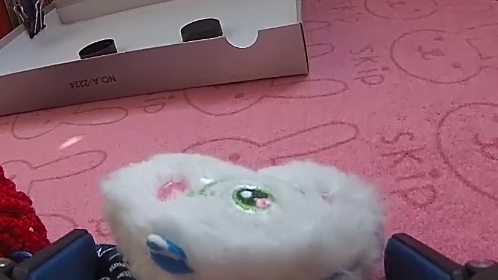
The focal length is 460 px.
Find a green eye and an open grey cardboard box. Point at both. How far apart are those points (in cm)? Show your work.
Green eye: at (252, 199), depth ≈ 11.9 cm
Open grey cardboard box: at (127, 85), depth ≈ 30.7 cm
Gap in the image plane ≈ 9.5 cm
Depth gap = 30.7 − 11.9 = 18.8 cm
Total distance = √(gap in the image plane² + depth gap²) = √(9.5² + 18.8²) = 21.1 cm
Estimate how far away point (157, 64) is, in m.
0.296
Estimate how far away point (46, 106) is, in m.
0.325
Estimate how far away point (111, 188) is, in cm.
12.7
